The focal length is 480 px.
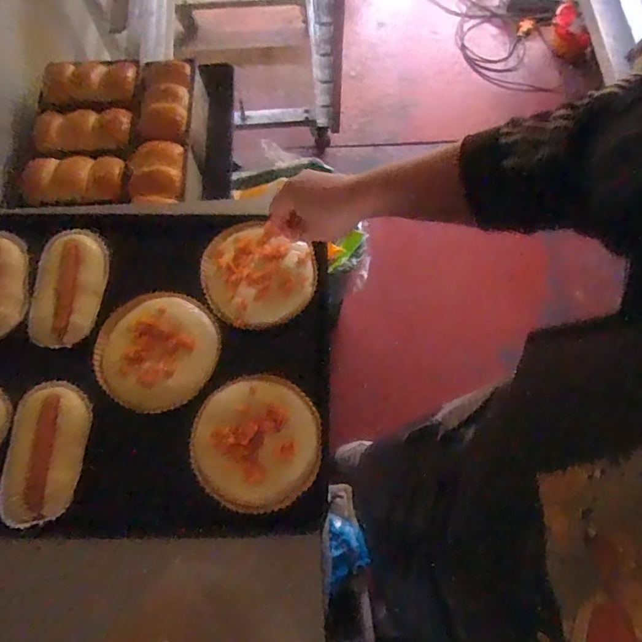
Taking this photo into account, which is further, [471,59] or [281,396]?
[471,59]

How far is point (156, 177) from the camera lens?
89.9cm

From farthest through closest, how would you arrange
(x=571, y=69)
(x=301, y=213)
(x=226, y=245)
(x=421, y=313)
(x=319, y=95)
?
(x=571, y=69) > (x=319, y=95) > (x=421, y=313) > (x=226, y=245) > (x=301, y=213)

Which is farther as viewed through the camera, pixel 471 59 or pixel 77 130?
pixel 471 59

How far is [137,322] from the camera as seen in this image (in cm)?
60.3

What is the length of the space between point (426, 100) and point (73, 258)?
66.75 inches

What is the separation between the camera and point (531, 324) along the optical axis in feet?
4.49

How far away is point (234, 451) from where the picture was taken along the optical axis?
1.798ft

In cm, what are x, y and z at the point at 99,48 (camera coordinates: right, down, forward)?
(-63.2, -77.9, 137.0)

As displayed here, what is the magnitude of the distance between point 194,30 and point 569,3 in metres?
1.59

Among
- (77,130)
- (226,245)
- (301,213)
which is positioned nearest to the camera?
(301,213)

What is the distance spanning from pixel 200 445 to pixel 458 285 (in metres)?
1.01

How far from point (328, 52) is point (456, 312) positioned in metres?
0.87

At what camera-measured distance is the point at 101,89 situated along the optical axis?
100.6 cm

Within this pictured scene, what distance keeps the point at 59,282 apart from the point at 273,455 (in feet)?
1.16

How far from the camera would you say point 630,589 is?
215 mm

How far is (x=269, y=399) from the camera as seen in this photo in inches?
22.59

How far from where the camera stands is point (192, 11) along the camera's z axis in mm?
2034

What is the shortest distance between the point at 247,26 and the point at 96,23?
974 mm

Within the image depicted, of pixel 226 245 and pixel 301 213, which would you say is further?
pixel 226 245

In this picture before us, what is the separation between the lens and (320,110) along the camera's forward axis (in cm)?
164.6

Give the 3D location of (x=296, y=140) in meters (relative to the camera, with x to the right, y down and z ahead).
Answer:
(-0.092, -0.685, 1.824)

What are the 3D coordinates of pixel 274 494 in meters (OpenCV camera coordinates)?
(-0.052, 0.192, 0.531)
